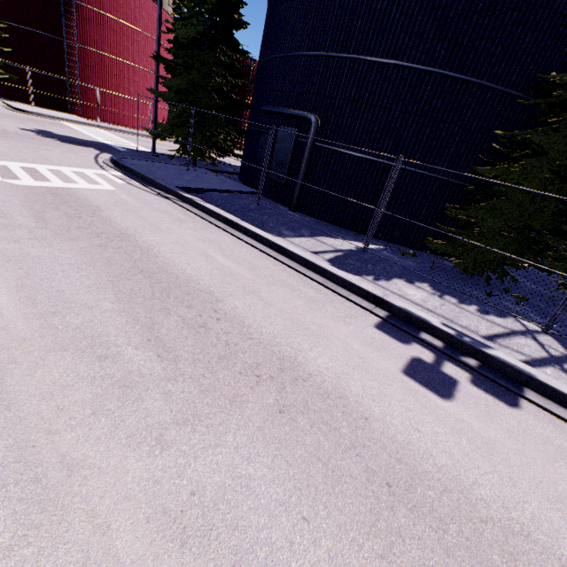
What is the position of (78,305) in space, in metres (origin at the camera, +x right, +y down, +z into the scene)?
(-2.93, 0.31, 4.05)

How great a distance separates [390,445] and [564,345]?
265 inches

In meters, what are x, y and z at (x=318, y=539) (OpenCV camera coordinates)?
(0.28, 2.07, 2.29)

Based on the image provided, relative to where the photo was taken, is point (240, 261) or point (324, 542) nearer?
point (324, 542)

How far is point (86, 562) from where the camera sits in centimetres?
187

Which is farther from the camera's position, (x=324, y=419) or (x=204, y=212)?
(x=204, y=212)

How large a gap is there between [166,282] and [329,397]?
3.47 meters

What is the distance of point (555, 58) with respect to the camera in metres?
9.42

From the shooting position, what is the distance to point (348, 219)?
12328 millimetres

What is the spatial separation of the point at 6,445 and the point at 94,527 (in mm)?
1063

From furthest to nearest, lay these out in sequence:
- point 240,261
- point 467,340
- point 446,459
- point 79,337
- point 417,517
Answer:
1. point 240,261
2. point 467,340
3. point 79,337
4. point 446,459
5. point 417,517

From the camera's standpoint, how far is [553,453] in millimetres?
3773

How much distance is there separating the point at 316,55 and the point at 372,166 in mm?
4958

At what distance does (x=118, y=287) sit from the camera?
15.3ft

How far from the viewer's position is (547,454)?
12.3 ft

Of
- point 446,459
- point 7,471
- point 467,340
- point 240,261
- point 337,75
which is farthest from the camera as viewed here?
point 337,75

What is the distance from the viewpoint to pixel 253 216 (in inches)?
448

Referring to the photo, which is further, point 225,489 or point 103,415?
point 103,415

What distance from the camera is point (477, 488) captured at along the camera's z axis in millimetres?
3039

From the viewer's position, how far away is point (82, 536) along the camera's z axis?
6.47ft

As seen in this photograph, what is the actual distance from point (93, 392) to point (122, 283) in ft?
7.63

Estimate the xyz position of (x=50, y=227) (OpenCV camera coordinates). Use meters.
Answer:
(-4.93, -1.19, 5.99)

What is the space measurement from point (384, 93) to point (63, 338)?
12.1m
